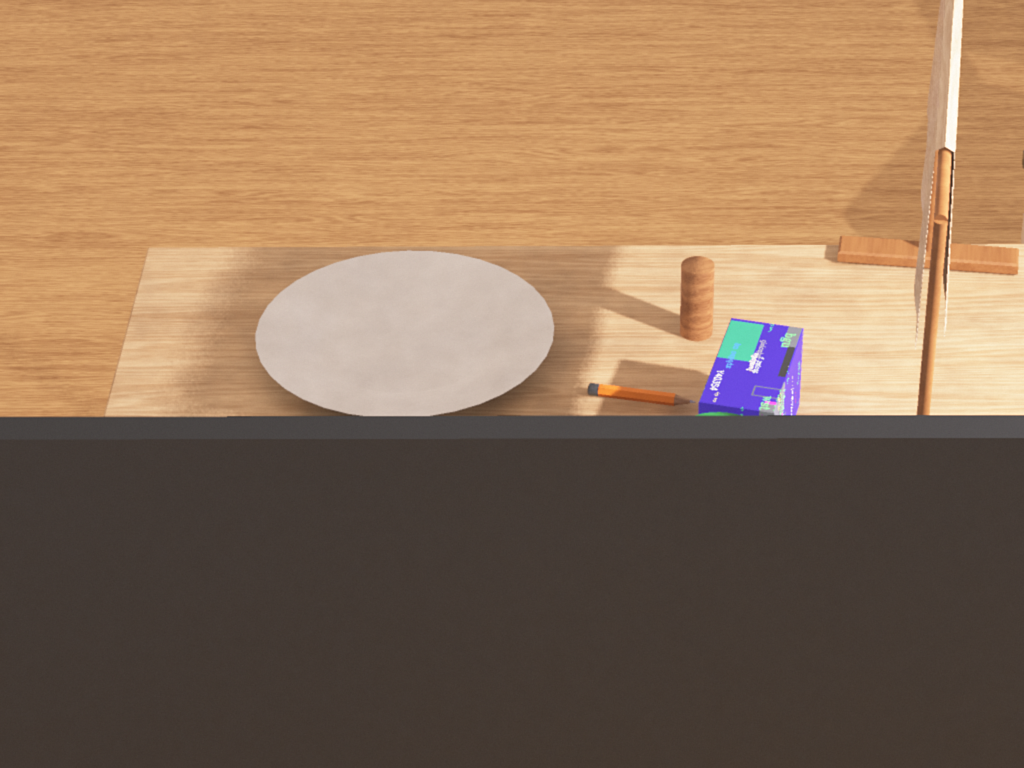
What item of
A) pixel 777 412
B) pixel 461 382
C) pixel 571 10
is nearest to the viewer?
pixel 777 412

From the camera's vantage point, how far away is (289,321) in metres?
2.207

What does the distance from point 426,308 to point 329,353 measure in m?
0.106

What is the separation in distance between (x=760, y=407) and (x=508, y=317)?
0.314 meters

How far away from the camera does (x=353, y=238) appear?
4112 mm

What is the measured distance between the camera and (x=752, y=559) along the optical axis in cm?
134.2

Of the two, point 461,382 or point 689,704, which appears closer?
point 689,704

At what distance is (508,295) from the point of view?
2.233m

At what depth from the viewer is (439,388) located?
2.134 meters

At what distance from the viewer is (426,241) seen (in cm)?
410.0

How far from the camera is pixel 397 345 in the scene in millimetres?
2189

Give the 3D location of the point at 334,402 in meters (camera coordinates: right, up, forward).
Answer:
(-0.147, -0.015, 2.102)

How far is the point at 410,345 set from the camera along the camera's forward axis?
2.188 metres

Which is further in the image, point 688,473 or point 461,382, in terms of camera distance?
point 461,382

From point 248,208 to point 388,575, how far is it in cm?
289.1

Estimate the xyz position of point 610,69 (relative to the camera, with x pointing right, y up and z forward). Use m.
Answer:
(0.177, 0.565, 4.564)

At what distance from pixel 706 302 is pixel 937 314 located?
1.678ft
